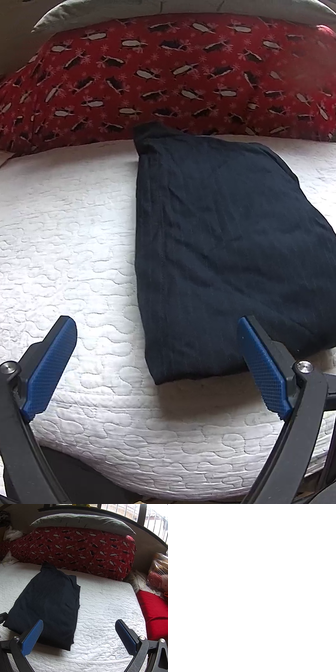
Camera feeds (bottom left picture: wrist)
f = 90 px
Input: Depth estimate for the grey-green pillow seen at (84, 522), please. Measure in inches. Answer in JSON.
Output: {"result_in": 16.6}
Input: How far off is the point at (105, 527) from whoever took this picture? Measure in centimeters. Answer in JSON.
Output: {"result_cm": 43.7}
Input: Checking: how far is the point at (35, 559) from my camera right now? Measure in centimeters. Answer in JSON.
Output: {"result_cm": 60.9}
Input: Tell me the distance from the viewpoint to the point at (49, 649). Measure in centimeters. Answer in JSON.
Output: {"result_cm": 19.8}
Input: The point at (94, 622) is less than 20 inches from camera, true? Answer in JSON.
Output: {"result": true}
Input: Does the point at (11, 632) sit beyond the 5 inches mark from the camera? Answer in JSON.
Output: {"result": true}
